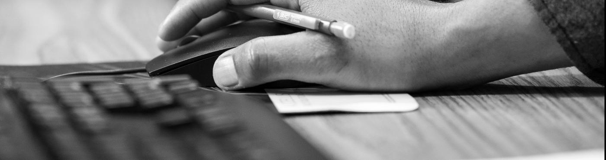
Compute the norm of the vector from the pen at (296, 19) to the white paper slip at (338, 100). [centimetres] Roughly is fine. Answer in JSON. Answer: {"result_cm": 5}
